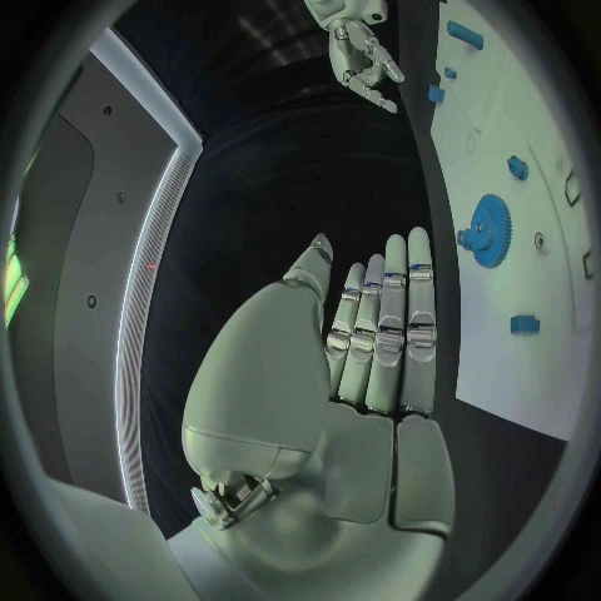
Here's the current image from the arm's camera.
[request] How far does the camera sit from the surface at (274, 122) (centimetres)? Use a full sentence.
[reply] Relative to the camera, the surface at (274, 122) sits at a depth of 82.5 centimetres.
[request] Please compute the straight-line distance between the surface at (204, 223) and the surface at (207, 154). (in centimetres) Use a full sentence.
[reply] distance from the surface at (204, 223) to the surface at (207, 154) is roughly 63.1 centimetres
[request] What's the as-the-crow-flies distance from the surface at (188, 264) to the surface at (274, 122) (centimetres)? Use a full sentence.
[reply] The actual distance between the surface at (188, 264) and the surface at (274, 122) is close to 87.8 centimetres.
